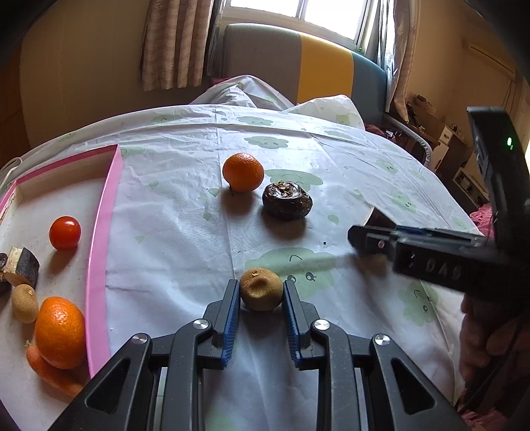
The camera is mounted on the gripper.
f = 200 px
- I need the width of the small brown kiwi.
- About 2.3 centimetres
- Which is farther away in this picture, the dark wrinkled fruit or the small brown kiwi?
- The dark wrinkled fruit
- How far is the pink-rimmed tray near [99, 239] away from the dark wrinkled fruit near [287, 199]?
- About 14.5 centimetres
